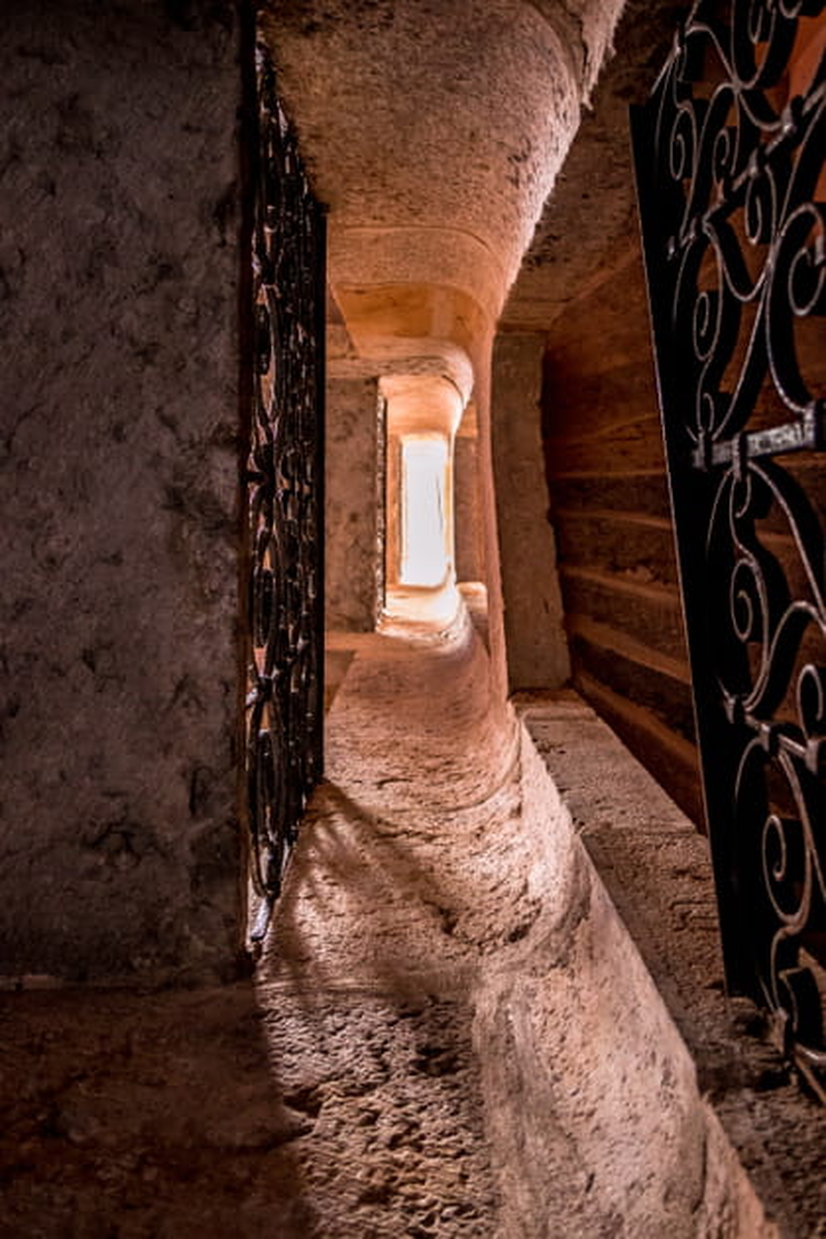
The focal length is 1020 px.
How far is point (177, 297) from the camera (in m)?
1.96
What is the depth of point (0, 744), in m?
1.96
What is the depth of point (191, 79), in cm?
196.9
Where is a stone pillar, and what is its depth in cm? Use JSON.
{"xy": [524, 520], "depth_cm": 314.0}
